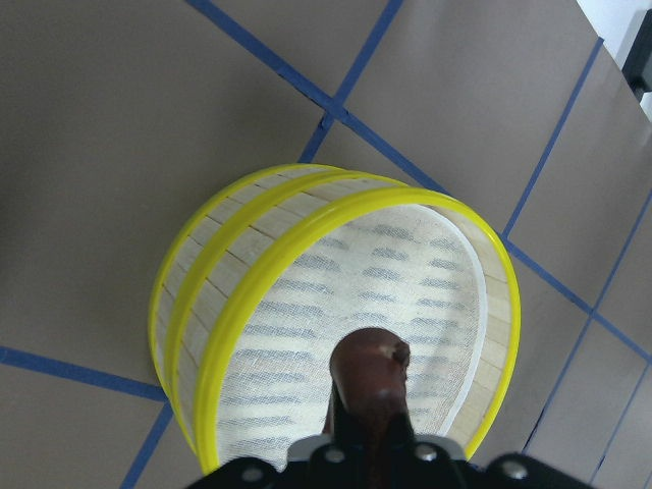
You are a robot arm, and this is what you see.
distance camera the point at (452, 75)
(in mm) Digits only.

399

Depth of the point at (318, 231) from the viewer, in mm? Digits only.

221

I want to know how far the point at (110, 18) is from the point at (604, 239). (in mm) Digits only.

582

